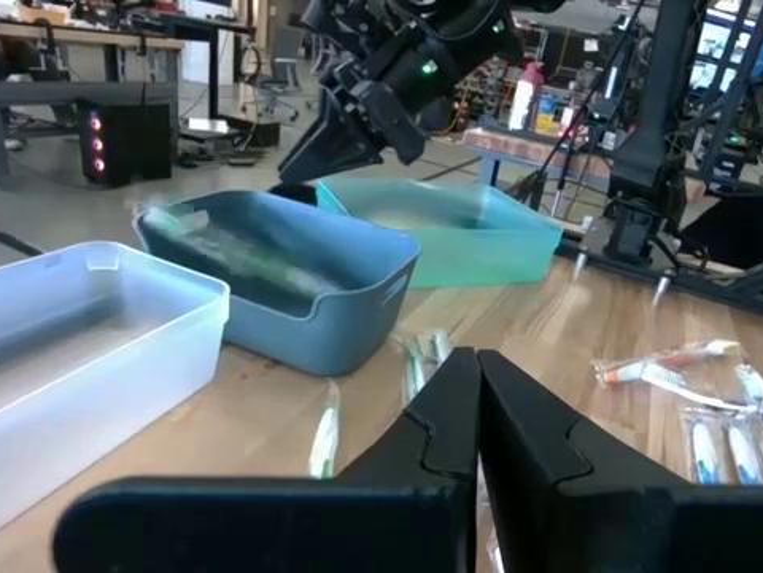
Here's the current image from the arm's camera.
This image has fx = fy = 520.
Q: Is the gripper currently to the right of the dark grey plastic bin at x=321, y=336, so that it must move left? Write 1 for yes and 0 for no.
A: 1
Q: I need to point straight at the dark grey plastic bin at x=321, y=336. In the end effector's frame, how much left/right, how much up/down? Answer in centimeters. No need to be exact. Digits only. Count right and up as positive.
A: (-8, -10)
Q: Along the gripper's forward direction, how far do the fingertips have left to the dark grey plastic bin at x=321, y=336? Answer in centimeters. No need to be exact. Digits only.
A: 23
